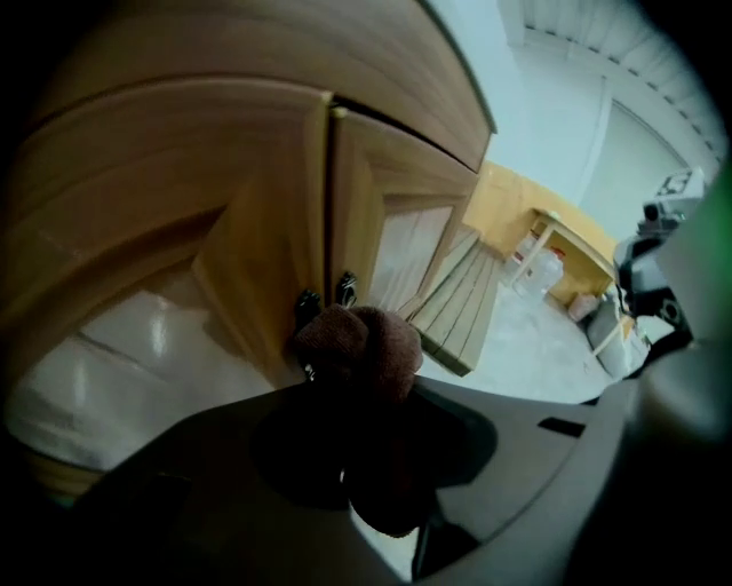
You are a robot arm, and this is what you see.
Between the dark handles seen at column 345, row 286 and the brown cloth seen at column 357, row 342, the one that lies farther from the camera is the dark handles.
Ranking point column 483, row 323 and point column 286, row 260 by depth, the farther comes out as point column 483, row 323.
Of point column 294, row 309 and point column 352, row 157, the camera is closer to point column 352, row 157.
From the lens, point column 270, row 270 is about 6 centimetres away.
Checking point column 503, row 282 against point column 292, row 332, the one with less depth is point column 292, row 332.
